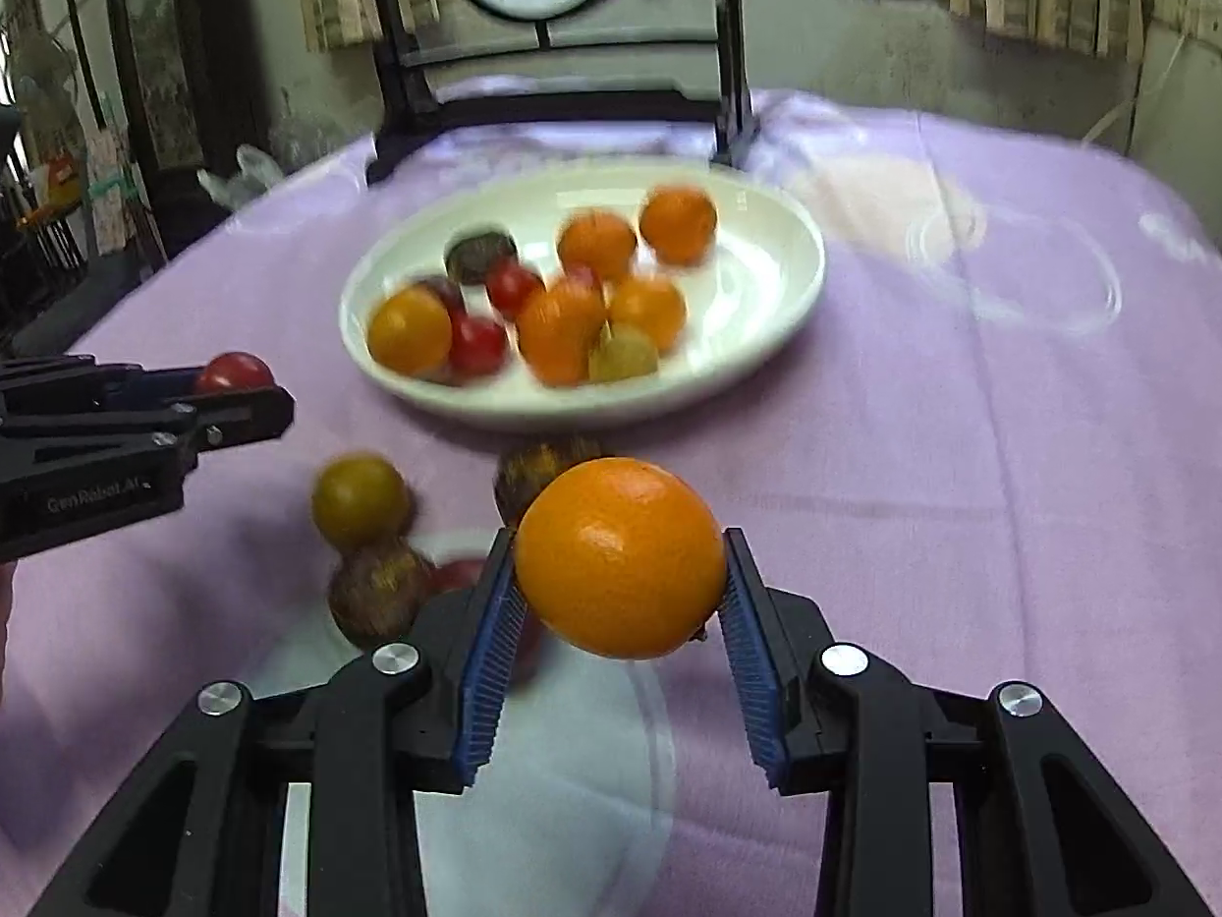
1. Can you estimate how wide the orange at (621, 563) actually is? Answer in a sentence.
I'd put it at 3.7 cm.
2. the depth at the dark red fruit at (228, 372)? Tell me briefly.
About 17.9 cm.
3. For this image, determine the depth of the purple cloth. Answer in a sentence.
I'd estimate 21.6 cm.
4. Which is closer to where the photo was taken from, the orange at (621, 563) or the white oval plate? Tell me briefly.
The orange.
5. Say how far the dark red fruit at (228, 372) is from the orange at (621, 563). Tell me briefly.
Straight line: 16.5 cm.
